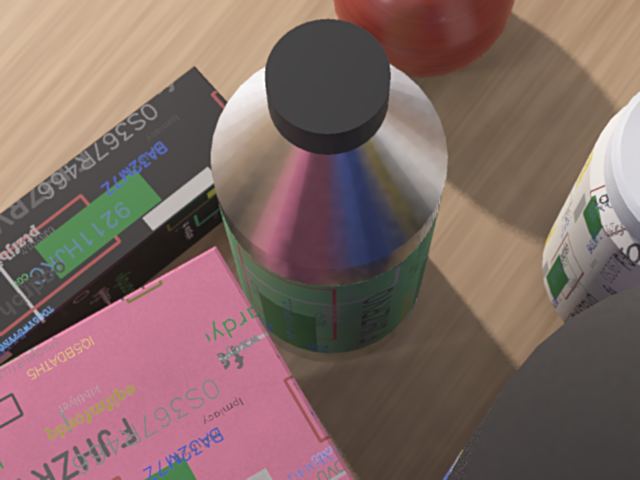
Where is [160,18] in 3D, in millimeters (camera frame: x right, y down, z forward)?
(-63, -87, 480)

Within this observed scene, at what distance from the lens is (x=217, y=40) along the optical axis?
477mm

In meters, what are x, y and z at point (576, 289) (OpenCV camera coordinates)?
(0.085, 0.016, 0.403)

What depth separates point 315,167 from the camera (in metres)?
0.305

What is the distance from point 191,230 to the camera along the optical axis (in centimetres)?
43.6

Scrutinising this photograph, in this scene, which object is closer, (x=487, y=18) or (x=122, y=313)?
(x=122, y=313)

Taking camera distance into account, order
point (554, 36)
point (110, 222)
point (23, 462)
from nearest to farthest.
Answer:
point (23, 462), point (110, 222), point (554, 36)

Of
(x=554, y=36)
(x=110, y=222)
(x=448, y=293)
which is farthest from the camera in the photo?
(x=554, y=36)

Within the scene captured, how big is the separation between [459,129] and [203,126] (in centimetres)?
10.1

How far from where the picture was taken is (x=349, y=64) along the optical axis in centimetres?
29.0

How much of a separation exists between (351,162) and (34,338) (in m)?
0.158

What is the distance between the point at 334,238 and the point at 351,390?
0.126m

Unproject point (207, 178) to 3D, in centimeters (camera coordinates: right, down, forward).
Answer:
(-3.9, -2.1, 42.0)

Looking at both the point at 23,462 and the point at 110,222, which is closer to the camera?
the point at 23,462

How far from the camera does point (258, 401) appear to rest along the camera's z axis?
26.5cm

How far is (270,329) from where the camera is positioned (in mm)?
421

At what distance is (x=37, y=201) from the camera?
0.418 metres

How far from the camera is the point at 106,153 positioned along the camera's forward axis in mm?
423

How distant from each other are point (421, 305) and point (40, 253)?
0.136 meters

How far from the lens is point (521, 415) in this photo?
188mm

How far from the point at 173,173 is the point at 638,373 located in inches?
10.62

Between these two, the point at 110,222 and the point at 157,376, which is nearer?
the point at 157,376
